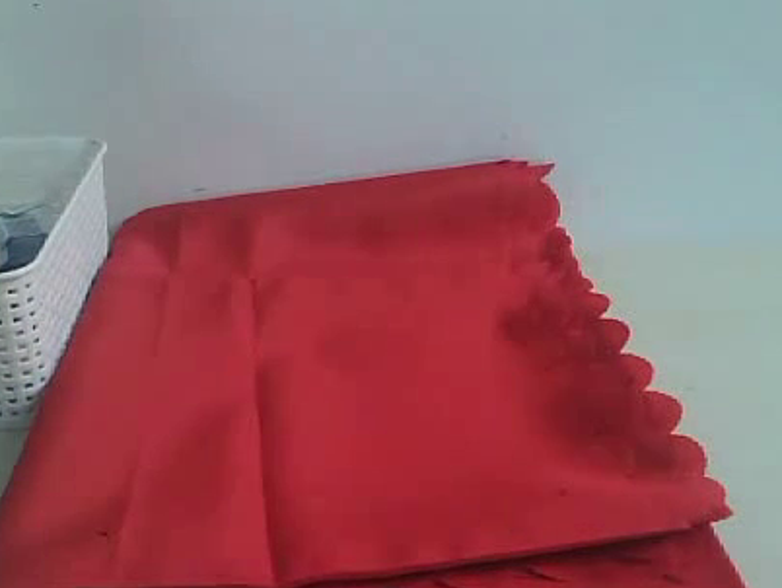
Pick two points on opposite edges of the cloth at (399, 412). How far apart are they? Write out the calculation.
Real size ≈ 30.6 cm
Opposite edges: (31, 428), (677, 401)
Size in pixels = √((677 - 31)² + (428 - 401)²) = 647 px
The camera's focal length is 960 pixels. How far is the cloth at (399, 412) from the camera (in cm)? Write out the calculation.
Distance = focal length · real size / size in pixels = 960 · 30.6 / 647 = 45.4 cm
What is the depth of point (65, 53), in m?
0.62
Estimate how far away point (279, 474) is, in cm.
43.9
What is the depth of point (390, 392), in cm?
50.0
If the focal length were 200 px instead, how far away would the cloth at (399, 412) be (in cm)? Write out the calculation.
Distance = focal length · real size / size in pixels = 200 · 30.6 / 647 = 9.5 cm
